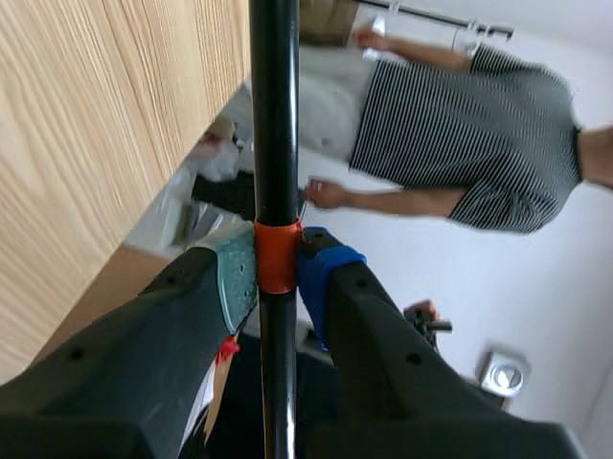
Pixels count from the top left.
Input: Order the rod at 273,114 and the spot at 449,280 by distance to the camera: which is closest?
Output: the rod at 273,114
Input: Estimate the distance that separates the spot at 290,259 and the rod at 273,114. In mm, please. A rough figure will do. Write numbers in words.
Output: forty-five millimetres
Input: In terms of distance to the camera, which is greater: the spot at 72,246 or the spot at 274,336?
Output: the spot at 72,246
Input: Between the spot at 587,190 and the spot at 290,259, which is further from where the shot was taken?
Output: the spot at 587,190
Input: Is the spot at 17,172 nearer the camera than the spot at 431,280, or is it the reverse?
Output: the spot at 17,172
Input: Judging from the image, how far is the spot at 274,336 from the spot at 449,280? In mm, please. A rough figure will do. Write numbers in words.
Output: two thousand two hundred seventy-five millimetres
